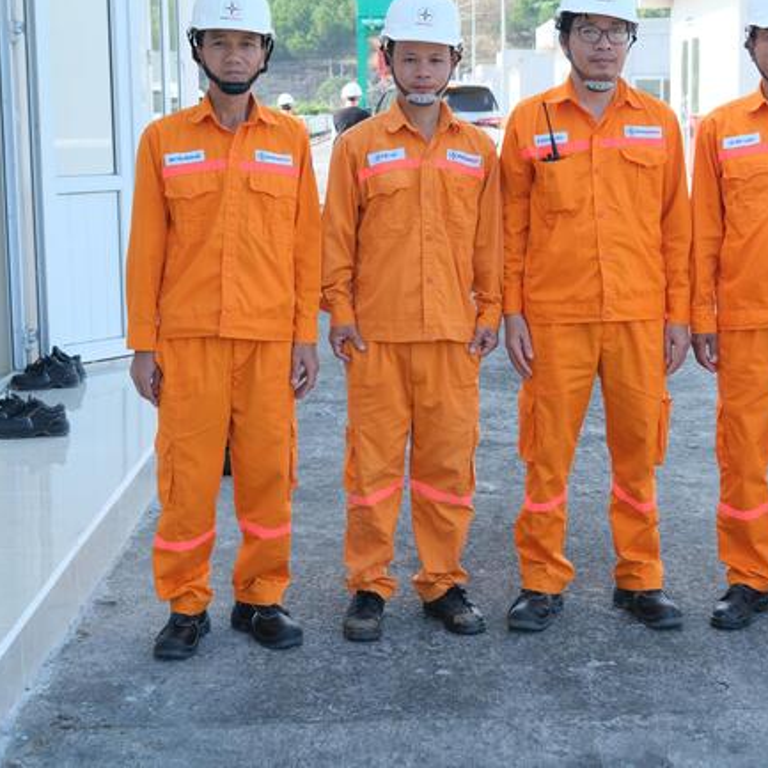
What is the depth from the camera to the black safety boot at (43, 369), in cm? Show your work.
Opposite edges: (10, 380), (85, 373)
True size across the line of sight ≈ 34.2 cm
Apparent size = √((85 − 10)² + (380 − 373)²) = 75 px
Focal length ≈ 1380 px
Depth = focal length × true size ÷ apparent size = 1380 × 34.2 ÷ 75 = 629.3 cm
